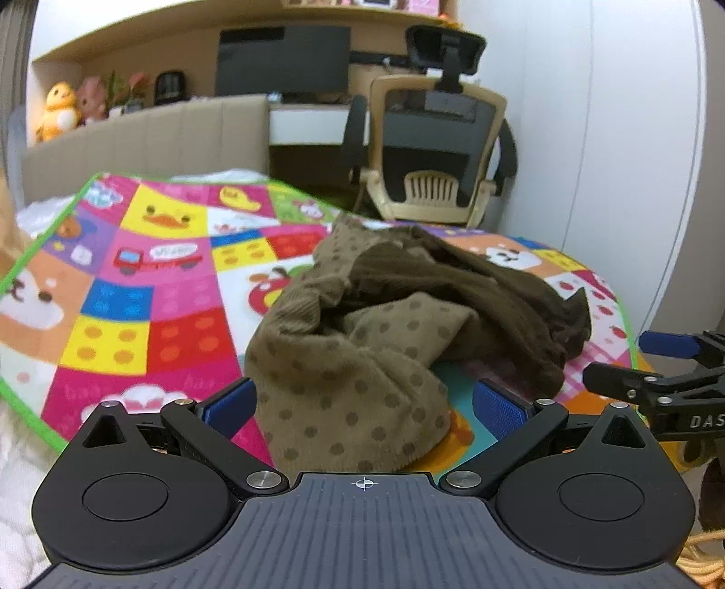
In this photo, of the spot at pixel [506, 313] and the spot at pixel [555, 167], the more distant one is the spot at pixel [555, 167].
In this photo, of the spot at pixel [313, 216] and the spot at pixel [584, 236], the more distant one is the spot at pixel [313, 216].
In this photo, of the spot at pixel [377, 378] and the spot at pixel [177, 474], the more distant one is the spot at pixel [377, 378].
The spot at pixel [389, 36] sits 141.6 centimetres from the camera.
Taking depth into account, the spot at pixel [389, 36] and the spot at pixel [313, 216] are 130.4 centimetres apart.
